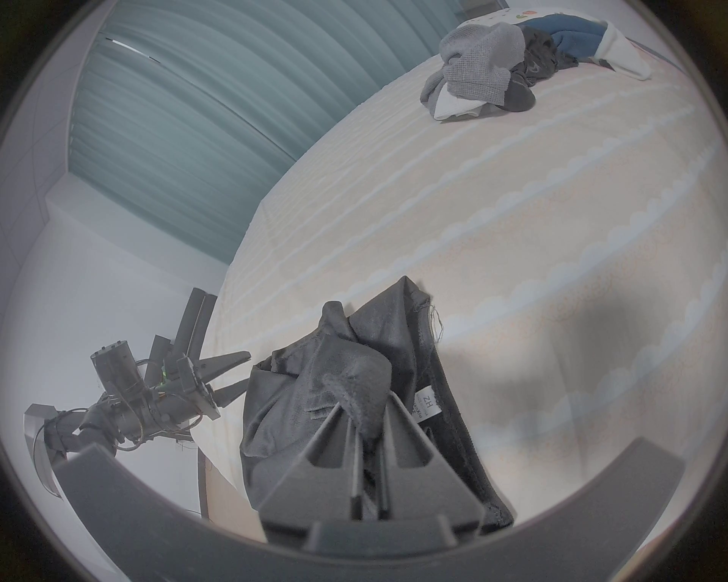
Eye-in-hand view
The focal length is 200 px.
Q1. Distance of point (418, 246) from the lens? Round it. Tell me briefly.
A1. The camera sees point (418, 246) at a depth of 18 cm.

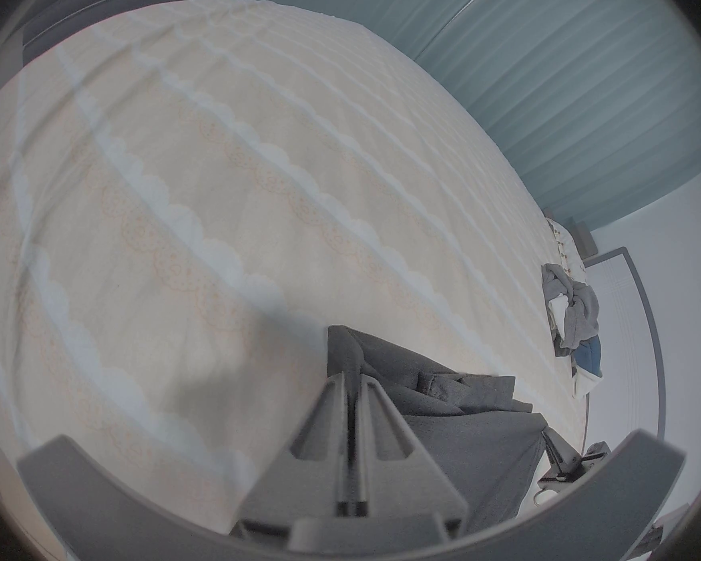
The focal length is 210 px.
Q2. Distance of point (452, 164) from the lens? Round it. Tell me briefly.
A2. The camera sees point (452, 164) at a depth of 28 cm.

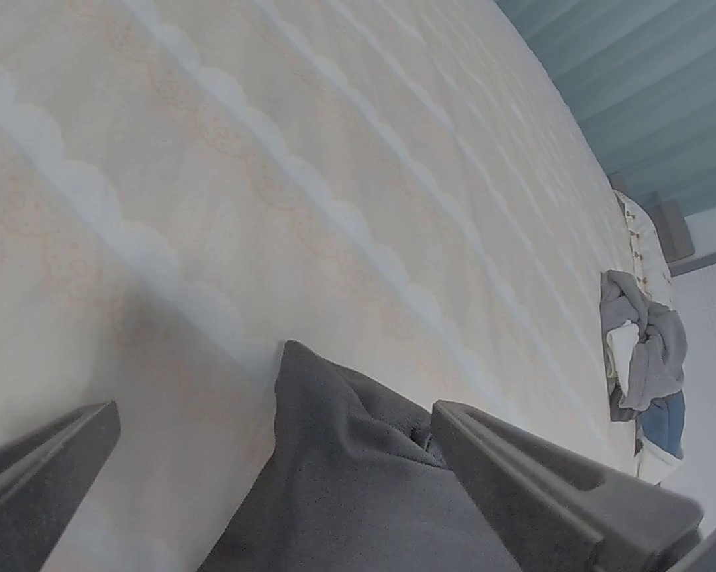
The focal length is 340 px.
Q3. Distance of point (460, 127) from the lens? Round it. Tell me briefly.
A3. The camera sees point (460, 127) at a depth of 27 cm.

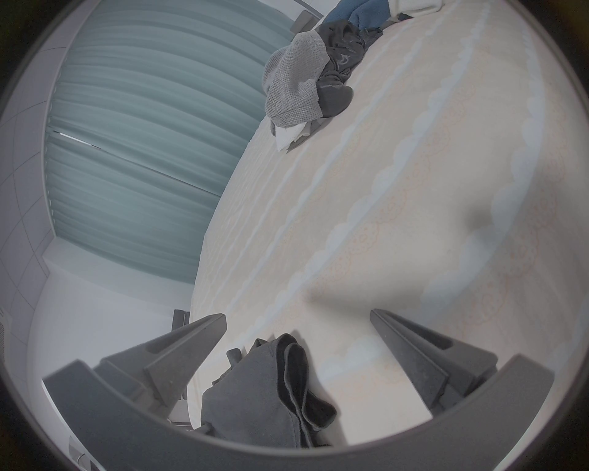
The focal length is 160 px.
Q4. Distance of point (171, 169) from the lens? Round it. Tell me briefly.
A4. The camera sees point (171, 169) at a depth of 115 cm.

